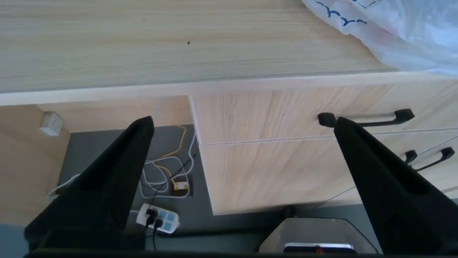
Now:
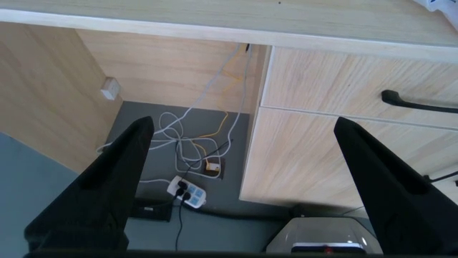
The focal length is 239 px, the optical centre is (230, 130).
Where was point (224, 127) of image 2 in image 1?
[185, 142]
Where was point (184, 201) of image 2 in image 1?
[156, 228]
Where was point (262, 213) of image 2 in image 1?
[239, 223]
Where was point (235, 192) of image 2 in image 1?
[208, 207]
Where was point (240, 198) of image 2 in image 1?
[214, 213]
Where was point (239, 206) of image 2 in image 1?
[215, 221]
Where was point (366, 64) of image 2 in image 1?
[294, 96]
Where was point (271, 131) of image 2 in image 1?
[220, 161]
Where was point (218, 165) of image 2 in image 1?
[186, 182]
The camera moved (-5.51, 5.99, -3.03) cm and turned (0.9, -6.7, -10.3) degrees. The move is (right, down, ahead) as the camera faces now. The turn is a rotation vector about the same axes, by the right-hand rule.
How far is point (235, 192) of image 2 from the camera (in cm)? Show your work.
Same point in image 1: (208, 207)
Lens distortion: small
Corrected for the turn = (208, 207) rotated by (-0.9, 6.7, 10.3) degrees = (222, 208)
Disparity in y = 208 - 192 = 16 px
Pixels from centre = 208 - 130 = 78 px
Depth = (focal length * move down - pixels from centre * move ahead) / disparity = (239 * 5.99 - 78 * (-3.03)) / 16 = (1431.61 - (-236.34)) / 16 = 1667.95 / 16 = 104.2 cm
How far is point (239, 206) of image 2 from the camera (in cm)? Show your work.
Same point in image 1: (215, 221)
Lens distortion: small
Corrected for the turn = (215, 221) rotated by (-0.9, 6.7, 10.3) degrees = (226, 223)
Disparity in y = 223 - 206 = 17 px
Pixels from centre = 223 - 130 = 93 px
Depth = (focal length * move down - pixels from centre * move ahead) / disparity = (239 * 5.99 - 93 * (-3.03)) / 17 = (1431.61 - (-281.79)) / 17 = 1713.4 / 17 = 100.8 cm
